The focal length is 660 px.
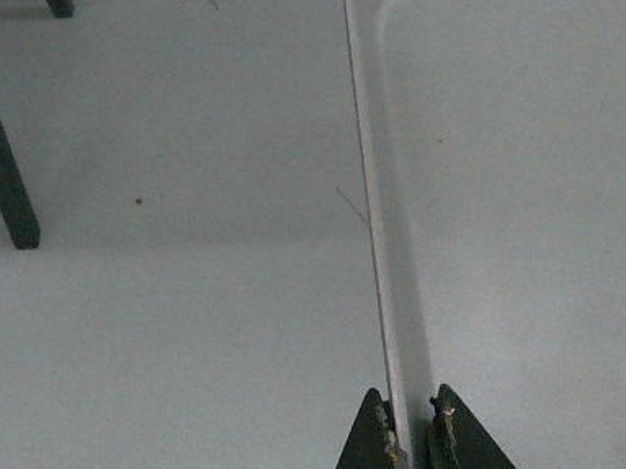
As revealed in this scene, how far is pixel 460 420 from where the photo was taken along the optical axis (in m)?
0.08

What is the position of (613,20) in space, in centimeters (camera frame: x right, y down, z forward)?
(7.1, -5.1, 15.3)

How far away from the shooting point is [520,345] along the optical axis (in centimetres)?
11.0

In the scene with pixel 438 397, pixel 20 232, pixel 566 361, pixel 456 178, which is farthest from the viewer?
pixel 20 232

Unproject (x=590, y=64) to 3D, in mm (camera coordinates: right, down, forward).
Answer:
(63, -39, 147)

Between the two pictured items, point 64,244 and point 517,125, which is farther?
point 64,244

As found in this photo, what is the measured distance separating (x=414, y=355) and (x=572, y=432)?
0.03m

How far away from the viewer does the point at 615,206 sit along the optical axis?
0.13m

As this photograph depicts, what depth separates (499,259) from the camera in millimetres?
120

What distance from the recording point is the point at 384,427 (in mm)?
83

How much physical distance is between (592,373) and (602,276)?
0.02 meters

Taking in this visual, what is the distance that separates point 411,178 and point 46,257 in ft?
3.39

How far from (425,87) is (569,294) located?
0.06 m

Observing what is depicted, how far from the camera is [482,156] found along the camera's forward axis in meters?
0.13

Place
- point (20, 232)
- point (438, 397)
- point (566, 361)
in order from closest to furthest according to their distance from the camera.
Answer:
1. point (438, 397)
2. point (566, 361)
3. point (20, 232)

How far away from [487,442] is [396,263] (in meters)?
0.04

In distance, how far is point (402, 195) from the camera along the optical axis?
0.13m

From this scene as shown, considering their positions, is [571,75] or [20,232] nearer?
[571,75]

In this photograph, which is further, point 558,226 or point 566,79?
point 566,79

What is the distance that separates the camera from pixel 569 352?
4.31 inches

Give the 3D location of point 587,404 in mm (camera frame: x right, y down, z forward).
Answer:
(45, 28, 105)

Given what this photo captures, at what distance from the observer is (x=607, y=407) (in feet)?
0.34

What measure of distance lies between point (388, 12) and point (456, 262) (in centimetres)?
6.3
